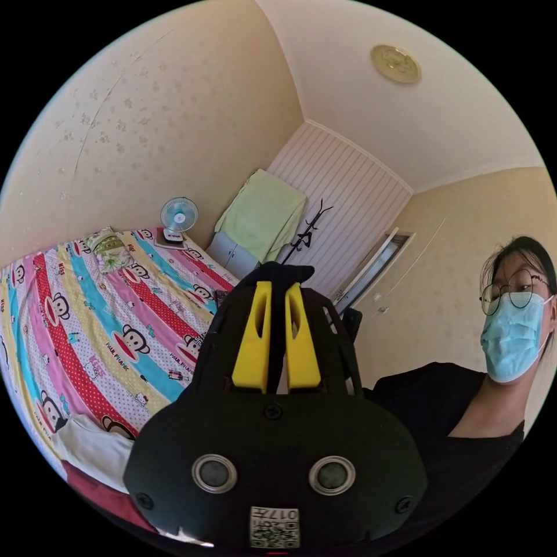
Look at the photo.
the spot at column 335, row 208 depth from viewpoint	241.0 centimeters.
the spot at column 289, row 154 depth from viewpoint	235.6 centimeters.
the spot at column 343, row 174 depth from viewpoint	224.1 centimeters.
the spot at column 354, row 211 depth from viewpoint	235.3 centimeters.
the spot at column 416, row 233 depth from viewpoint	143.8 centimeters.
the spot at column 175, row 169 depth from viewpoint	124.4 centimeters.
